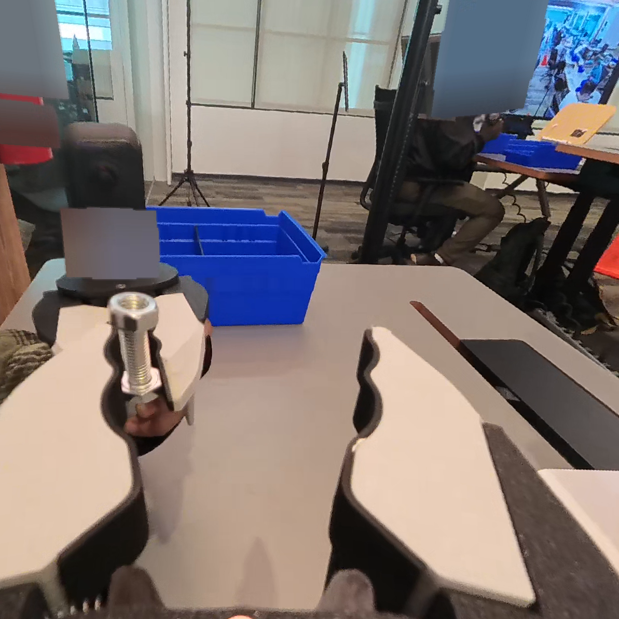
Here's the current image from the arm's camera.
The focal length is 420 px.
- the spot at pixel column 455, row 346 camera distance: 23.7 in
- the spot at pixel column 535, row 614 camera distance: 2.3 in
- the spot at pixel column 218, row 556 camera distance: 10.5 in
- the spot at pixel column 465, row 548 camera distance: 2.6 in
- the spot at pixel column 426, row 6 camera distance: 47.1 in
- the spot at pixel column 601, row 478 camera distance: 16.0 in
